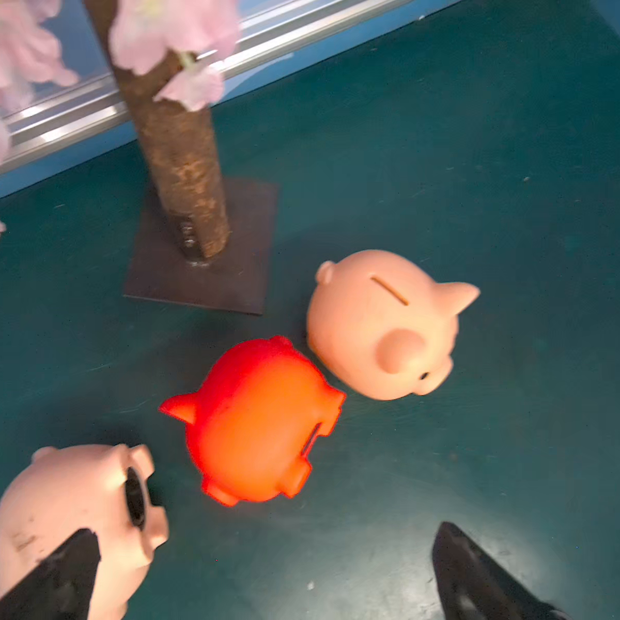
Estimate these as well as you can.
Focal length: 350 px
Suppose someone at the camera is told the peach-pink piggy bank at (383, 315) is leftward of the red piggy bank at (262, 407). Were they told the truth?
no
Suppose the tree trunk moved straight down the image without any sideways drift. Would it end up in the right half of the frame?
no
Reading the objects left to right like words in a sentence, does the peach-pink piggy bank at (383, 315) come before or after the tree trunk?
after
